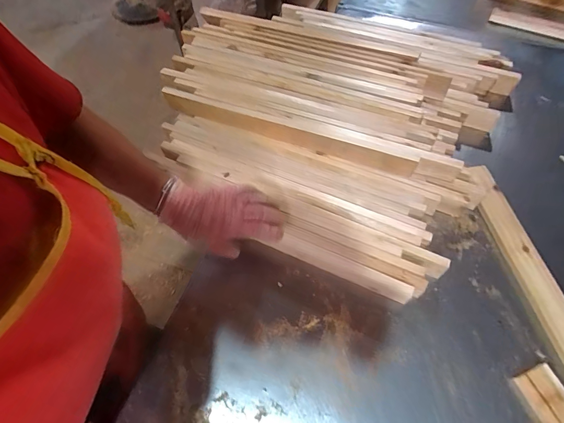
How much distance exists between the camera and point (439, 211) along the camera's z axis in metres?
0.62

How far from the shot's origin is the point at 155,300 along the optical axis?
1337mm

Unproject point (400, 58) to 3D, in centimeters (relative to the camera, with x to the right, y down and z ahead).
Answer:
(24.5, -31.8, 69.8)

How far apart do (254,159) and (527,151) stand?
1.817ft

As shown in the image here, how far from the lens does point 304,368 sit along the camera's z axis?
0.50 m

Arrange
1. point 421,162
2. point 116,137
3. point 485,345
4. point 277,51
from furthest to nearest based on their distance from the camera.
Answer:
point 277,51 > point 421,162 > point 485,345 > point 116,137

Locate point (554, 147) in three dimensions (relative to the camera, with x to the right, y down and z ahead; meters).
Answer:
(0.558, -0.131, 0.688)

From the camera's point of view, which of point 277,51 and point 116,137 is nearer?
point 116,137

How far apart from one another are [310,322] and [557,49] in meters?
0.90

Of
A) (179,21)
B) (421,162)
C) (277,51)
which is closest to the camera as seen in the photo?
(421,162)

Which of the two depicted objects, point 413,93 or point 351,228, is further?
point 413,93

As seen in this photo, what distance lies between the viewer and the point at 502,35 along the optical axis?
873 millimetres

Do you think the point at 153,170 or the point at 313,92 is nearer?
the point at 153,170

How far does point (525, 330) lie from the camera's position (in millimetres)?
510

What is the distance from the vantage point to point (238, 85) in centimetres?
66.5

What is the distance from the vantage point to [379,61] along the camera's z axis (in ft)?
2.26

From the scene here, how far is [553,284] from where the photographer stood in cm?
53.6

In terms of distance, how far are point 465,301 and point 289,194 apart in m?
0.33

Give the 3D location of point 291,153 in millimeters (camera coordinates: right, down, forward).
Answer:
(17, -111, 639)

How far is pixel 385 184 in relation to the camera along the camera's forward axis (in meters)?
0.59

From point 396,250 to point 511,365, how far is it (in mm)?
226

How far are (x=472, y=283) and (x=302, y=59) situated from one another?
1.763 ft

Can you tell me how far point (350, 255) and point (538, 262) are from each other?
316 mm
